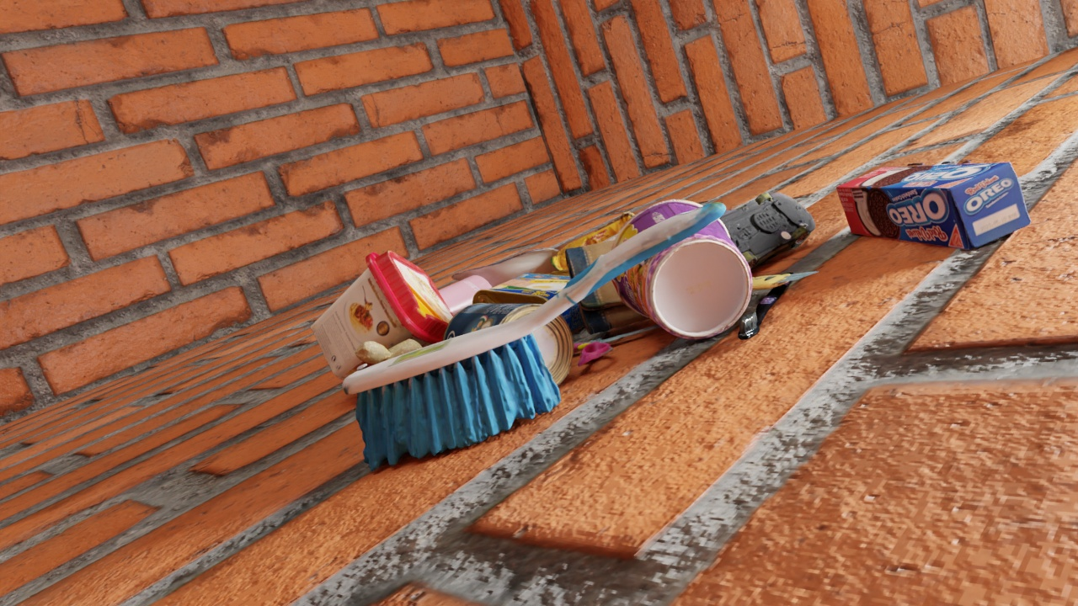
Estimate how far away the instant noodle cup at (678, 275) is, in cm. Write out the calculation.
Edges: (683, 200), (683, 338)
Real size parallel to the image plane ≈ 11.5 cm
Size in pixels = 338 - 200 = 138 px
Focal length ≈ 770 px
Depth = focal length × real size / size in pixels = 770 × 11.5 / 138 = 64.2 cm
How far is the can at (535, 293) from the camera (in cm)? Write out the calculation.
Edges: (474, 295), (584, 327)
Real size parallel to the image plane ≈ 12.0 cm
Size in pixels = √((584 - 474)² + (327 - 295)²) = 115 px
Depth = focal length × real size / size in pixels = 770 × 12.0 / 115 = 80.3 cm
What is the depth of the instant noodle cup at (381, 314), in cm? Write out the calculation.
Edges: (316, 339), (433, 283)
Real size parallel to the image plane ≈ 14.3 cm
Size in pixels = √((433 - 316)² + (339 - 283)²) = 130 px
Depth = focal length × real size / size in pixels = 770 × 14.3 / 130 = 84.7 cm
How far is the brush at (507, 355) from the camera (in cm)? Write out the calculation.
Edges: (346, 392), (724, 206)
Real size parallel to the image plane ≈ 30.7 cm
Size in pixels = √((724 - 346)² + (392 - 206)²) = 421 px
Depth = focal length × real size / size in pixels = 770 × 30.7 / 421 = 56.1 cm
